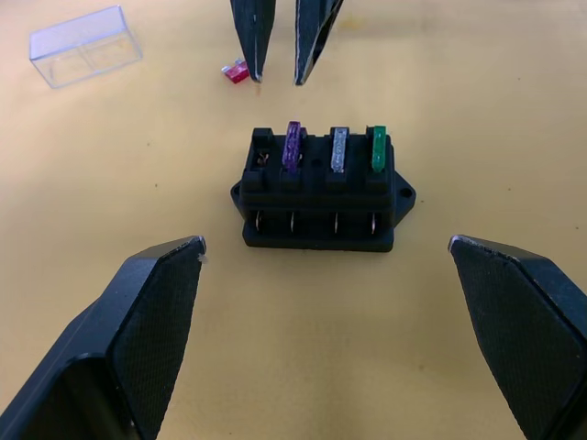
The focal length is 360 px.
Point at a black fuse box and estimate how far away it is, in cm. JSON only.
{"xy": [322, 192], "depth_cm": 13.6}
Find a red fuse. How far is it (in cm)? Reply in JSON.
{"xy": [236, 71], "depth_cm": 21.2}
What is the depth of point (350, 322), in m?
0.14
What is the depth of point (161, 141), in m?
0.20
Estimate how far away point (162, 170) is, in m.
0.19
